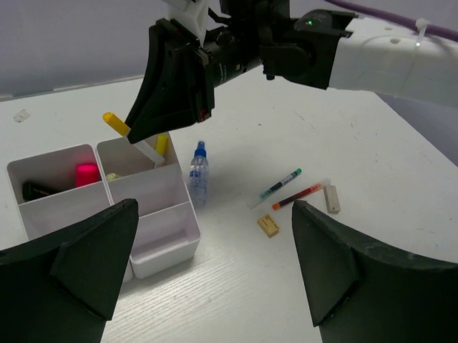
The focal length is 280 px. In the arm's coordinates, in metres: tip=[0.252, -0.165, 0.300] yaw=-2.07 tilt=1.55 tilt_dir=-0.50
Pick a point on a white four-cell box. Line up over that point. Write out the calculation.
White four-cell box: at (167, 237)
Spot straight below the gripper: (180, 317)
Error right in the image ≈ -0.030 m
Error up in the image ≈ 0.110 m
Image right, in the arm's axes = (cos(yaw), sin(yaw)) = (cos(-2.07), sin(-2.07)) = (-0.479, -0.878)
Image up, in the arm's axes = (-sin(yaw), cos(yaw)) = (0.878, -0.479)
Move = error right × image right + error up × image up = -0.030 × (-0.479, -0.878) + 0.110 × (0.878, -0.479) = (0.111, -0.026) m
New position = tip + move = (0.252, -0.165) + (0.111, -0.026) = (0.363, -0.191) m
Length of the move = √(0.111² + (-0.026)²) = 0.114 m
Lined up before moving (within 0.02 m)? 0.114 ≥ 0.02, so no
